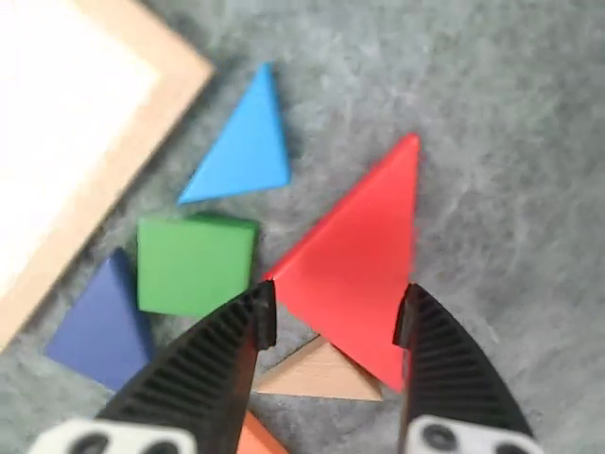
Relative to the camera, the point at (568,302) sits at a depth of 149 millimetres.
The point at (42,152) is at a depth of 129 millimetres.
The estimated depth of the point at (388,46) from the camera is 118 millimetres.
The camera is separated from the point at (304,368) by 156 millimetres.
